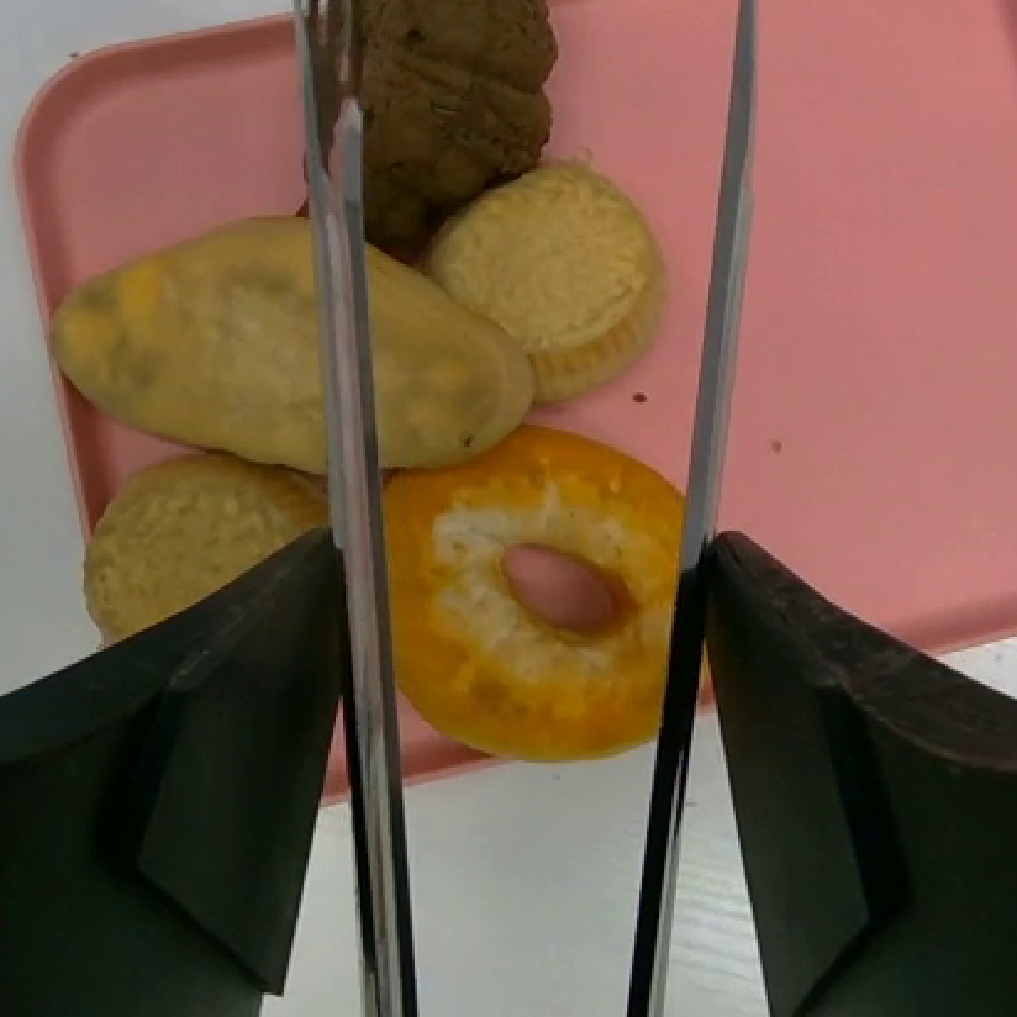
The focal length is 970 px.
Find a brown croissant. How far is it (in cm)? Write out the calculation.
Location: (450, 43)
Endpoints: (364, 45), (556, 45)
Apparent size = 556 - 364 = 192 px
Physical size ≈ 4.7 cm
Depth = focal length * physical size / apparent size = 970 * 4.7 / 192 = 23.7 cm
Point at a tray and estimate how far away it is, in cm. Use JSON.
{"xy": [931, 277], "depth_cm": 29.1}
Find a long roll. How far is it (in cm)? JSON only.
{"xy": [253, 339], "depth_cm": 23.3}
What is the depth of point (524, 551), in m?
0.274
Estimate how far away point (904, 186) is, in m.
0.293
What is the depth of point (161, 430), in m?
0.248
